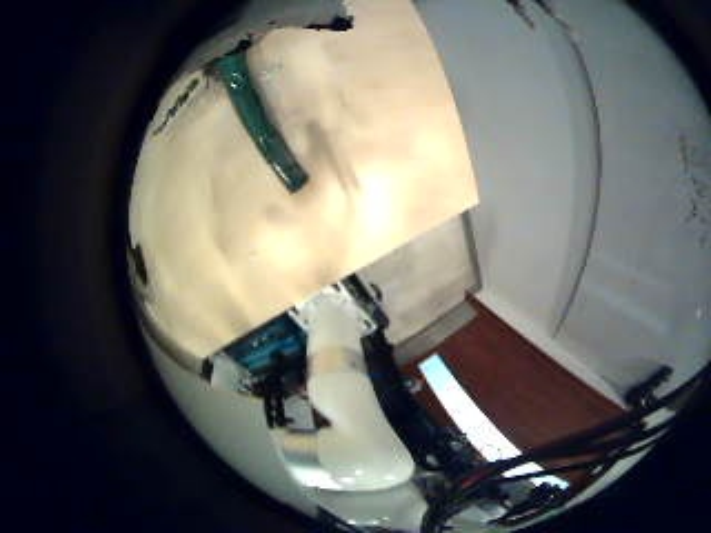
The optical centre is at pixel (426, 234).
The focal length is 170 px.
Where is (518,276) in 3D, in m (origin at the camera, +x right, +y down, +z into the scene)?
(0.607, 0.276, 0.995)

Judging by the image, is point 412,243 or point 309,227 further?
point 412,243

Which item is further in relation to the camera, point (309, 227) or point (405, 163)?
point (405, 163)

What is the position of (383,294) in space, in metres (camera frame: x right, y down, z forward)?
(-0.309, 0.424, 1.127)

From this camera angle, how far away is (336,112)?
0.584 feet

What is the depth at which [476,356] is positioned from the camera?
109.2 centimetres

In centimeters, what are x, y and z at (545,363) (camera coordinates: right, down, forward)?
(82.6, 89.4, 80.2)

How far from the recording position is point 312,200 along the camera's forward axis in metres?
0.20

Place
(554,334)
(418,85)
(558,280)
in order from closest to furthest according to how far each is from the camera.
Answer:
(418,85) → (558,280) → (554,334)

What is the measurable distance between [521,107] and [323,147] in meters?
0.69

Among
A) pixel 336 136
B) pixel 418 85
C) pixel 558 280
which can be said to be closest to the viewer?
pixel 336 136

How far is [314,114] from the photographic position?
16.5 centimetres

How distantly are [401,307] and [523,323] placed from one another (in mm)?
962

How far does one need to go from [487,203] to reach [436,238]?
0.44m

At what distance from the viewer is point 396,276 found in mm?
1133

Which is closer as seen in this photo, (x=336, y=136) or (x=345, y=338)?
(x=336, y=136)

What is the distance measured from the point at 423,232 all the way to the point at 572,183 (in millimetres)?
602

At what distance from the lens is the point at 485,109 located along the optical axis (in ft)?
2.03

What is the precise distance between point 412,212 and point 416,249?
2.867ft

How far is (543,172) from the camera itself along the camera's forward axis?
0.56 meters

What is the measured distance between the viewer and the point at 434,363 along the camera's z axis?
1168 millimetres

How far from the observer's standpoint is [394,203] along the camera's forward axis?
26.0 cm

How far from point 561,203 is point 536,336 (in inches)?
38.56
